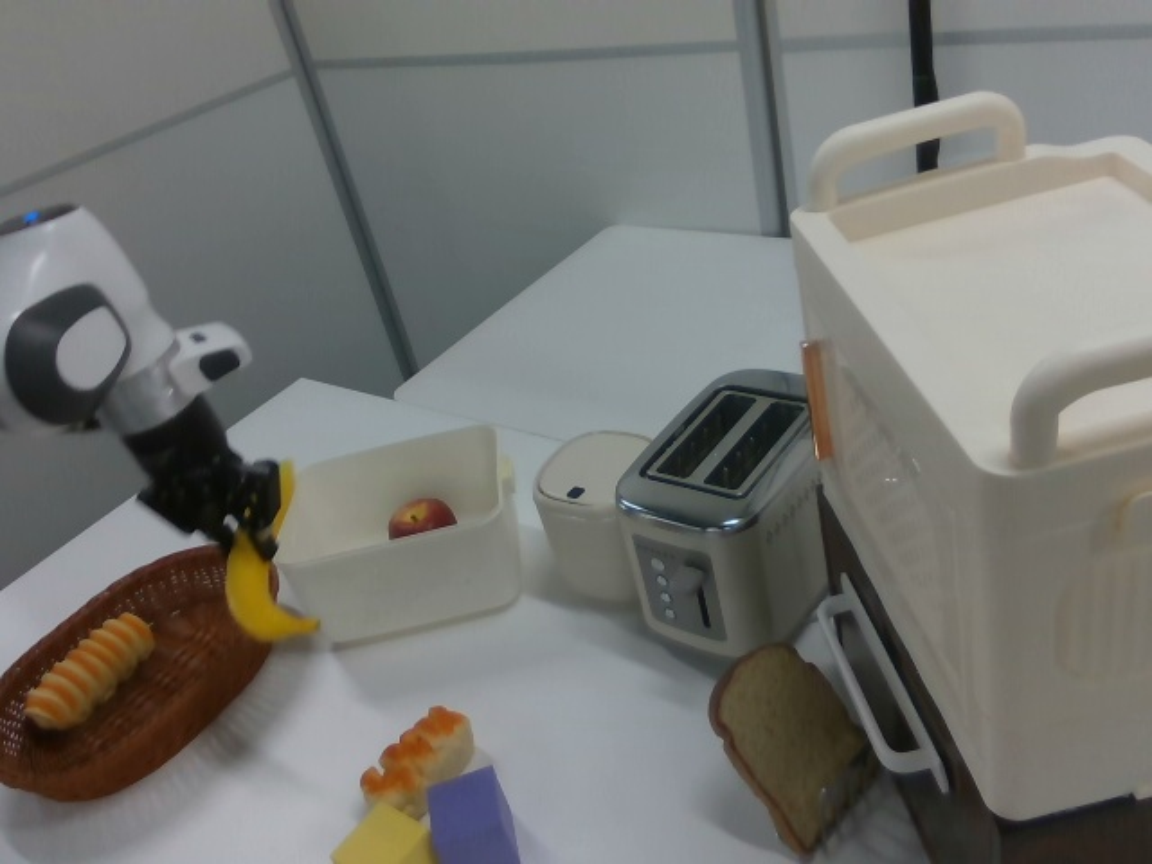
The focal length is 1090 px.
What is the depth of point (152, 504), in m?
0.975
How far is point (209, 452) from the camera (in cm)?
92.0
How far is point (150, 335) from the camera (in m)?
0.861
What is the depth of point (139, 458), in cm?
91.0
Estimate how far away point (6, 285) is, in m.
0.769
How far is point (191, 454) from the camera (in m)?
0.908
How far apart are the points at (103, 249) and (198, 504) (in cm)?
24.9
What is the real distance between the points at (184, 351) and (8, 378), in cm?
16.2
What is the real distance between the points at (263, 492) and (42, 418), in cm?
21.8
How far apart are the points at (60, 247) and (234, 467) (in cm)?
23.4
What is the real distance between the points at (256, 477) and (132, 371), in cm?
13.9
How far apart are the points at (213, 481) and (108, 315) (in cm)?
19.4
